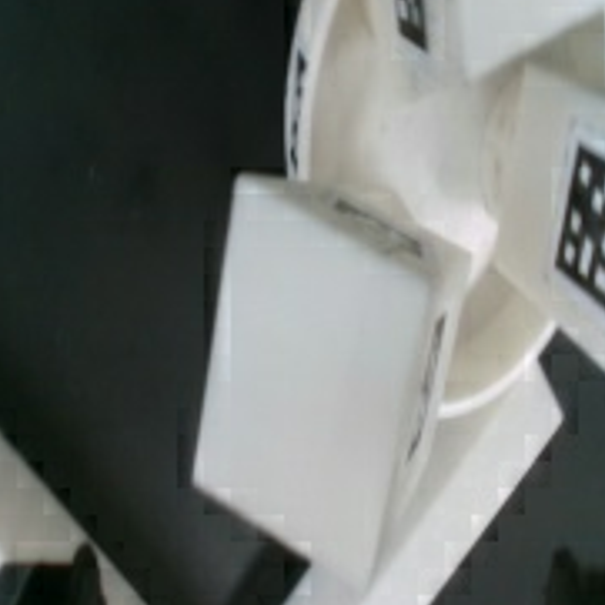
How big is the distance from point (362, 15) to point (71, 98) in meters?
0.09

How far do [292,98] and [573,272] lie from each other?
0.286 ft

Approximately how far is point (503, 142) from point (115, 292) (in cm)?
13.6

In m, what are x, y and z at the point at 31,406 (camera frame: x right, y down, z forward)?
(-0.099, 0.021, 0.191)

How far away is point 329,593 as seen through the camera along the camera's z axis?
21.2cm

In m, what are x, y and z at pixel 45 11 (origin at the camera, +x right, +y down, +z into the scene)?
(-0.080, -0.051, 0.163)

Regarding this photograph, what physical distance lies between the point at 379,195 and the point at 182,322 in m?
0.08

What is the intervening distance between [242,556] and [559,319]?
0.437 feet

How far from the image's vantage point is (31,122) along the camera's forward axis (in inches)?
6.68

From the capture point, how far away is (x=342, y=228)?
9.3 centimetres

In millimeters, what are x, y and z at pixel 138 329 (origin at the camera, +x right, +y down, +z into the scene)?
(-60, 5, 191)

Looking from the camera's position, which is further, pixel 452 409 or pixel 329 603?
pixel 329 603

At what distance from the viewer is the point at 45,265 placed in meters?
0.18

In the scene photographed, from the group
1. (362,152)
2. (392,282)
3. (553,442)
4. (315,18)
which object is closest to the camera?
(392,282)

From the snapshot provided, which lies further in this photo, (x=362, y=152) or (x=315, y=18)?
(x=362, y=152)

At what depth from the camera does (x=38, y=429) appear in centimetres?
19.3

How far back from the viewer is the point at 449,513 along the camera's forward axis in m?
0.19

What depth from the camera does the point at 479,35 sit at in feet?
0.31

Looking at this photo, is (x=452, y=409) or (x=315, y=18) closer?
(x=315, y=18)

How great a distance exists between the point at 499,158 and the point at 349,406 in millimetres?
107

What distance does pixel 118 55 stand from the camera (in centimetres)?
17.0

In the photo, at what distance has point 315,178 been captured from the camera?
0.17 metres

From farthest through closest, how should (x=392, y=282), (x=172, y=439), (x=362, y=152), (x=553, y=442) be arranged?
(x=553, y=442)
(x=172, y=439)
(x=362, y=152)
(x=392, y=282)
